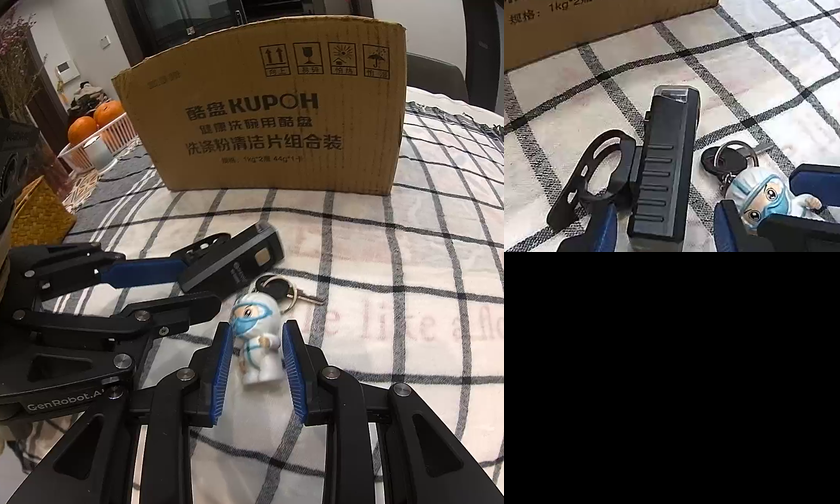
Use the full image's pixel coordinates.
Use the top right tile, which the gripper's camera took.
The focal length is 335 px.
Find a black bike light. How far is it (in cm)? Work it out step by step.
Location: (662, 175)
Edge pixels: (638, 167), (690, 174)
Apparent size = sqrt((690 - 638)^2 + (174 - 167)^2) = 52 px
Real size ≈ 2.0 cm
Distance = focal length * real size / apparent size = 335 * 2.0 / 52 = 12.9 cm
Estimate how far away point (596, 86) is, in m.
0.175
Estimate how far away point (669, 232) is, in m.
0.109
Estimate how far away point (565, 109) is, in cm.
16.3
